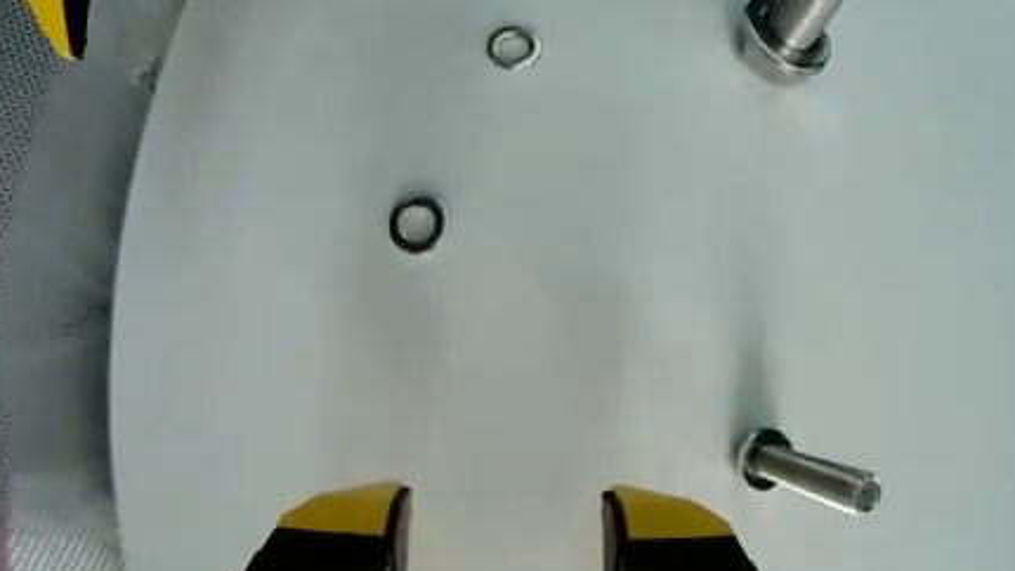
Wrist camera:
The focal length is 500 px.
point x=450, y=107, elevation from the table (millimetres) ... 0
